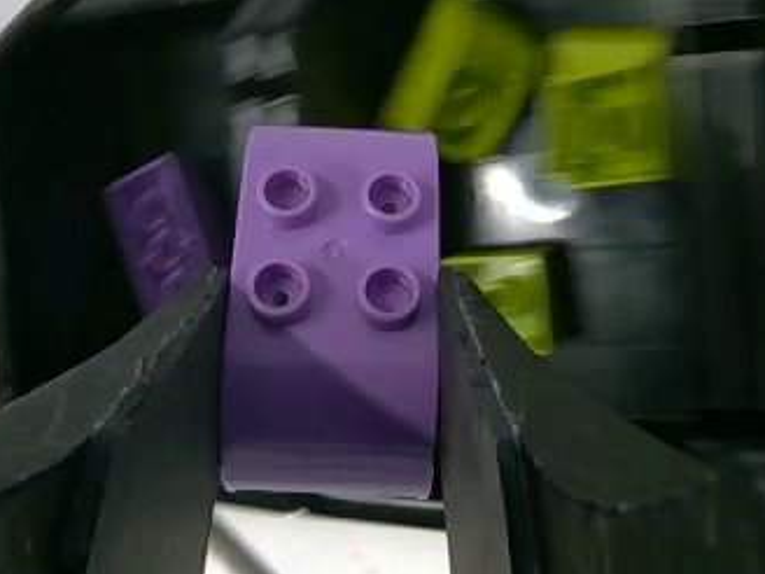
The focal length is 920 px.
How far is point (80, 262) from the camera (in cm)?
34.2
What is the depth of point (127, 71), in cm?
36.0
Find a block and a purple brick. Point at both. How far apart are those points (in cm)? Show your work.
Block: at (469, 75), depth ≈ 28.5 cm
Purple brick: at (330, 344), depth ≈ 13.6 cm
Gap across the image ≈ 6.8 cm
Depth gap = 28.5 − 13.6 = 14.9 cm
Straight-line distance = √(gap across the image² + depth gap²) = √(6.8² + 14.9²) = 16.4 cm
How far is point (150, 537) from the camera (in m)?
0.091
